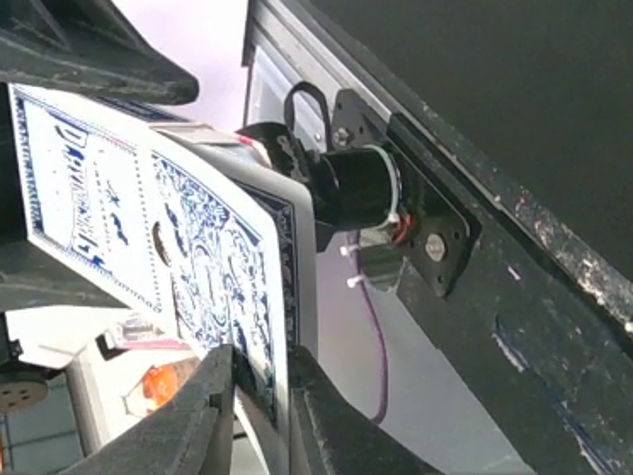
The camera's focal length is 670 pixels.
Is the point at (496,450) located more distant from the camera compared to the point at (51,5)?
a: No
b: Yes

b

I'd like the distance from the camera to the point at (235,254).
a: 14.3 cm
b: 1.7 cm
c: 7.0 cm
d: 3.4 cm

a

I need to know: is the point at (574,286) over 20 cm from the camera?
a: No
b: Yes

b

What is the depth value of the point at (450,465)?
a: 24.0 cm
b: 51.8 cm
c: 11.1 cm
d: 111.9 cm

b

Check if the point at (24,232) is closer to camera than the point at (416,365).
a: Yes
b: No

a

